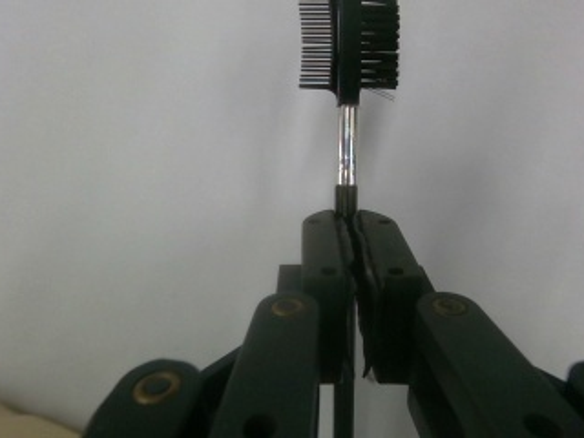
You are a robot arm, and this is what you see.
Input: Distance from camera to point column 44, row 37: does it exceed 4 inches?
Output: Yes.
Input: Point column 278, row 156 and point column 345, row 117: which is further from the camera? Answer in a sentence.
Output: Point column 278, row 156 is further away.
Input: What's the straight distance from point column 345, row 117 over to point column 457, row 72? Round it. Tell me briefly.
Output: Approximately 3 inches.
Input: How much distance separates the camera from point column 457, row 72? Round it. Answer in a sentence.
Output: It's about 5 inches away.
